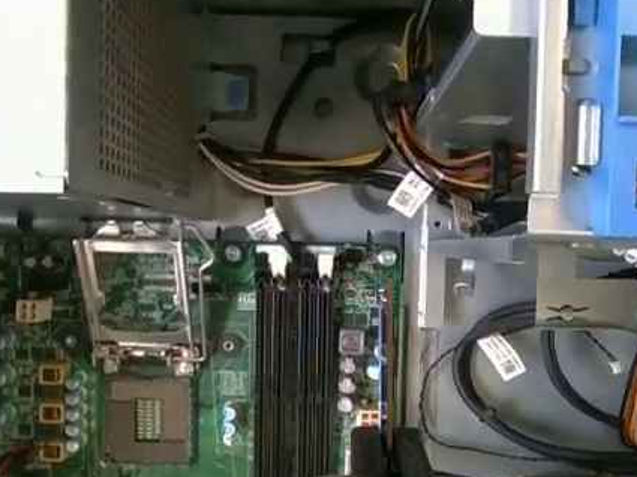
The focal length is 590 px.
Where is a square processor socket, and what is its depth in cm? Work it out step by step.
Location: (150, 416)
Edge pixels: (107, 421), (192, 421)
Apparent span = 192 - 107 = 85 px
Physical span ≈ 4.1 cm
Distance = focal length * physical span / apparent span = 590 * 4.1 / 85 = 28.5 cm
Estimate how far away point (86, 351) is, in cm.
28.0
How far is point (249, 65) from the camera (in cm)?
28.3
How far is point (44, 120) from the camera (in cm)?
13.3
